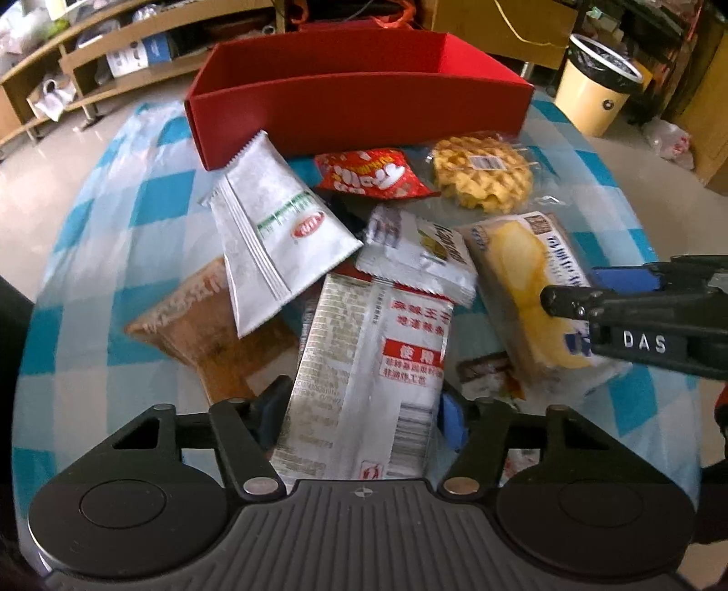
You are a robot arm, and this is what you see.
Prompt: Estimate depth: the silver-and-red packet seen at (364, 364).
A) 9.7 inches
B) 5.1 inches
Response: B

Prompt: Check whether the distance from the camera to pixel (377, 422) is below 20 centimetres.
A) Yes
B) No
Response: A

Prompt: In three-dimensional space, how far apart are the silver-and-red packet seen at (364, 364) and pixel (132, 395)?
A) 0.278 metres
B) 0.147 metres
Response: B

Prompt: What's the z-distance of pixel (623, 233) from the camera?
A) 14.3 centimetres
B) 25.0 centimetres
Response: B

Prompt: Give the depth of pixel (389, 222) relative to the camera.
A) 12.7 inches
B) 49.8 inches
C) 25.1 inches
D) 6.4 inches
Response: D

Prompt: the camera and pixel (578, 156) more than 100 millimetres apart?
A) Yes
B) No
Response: A

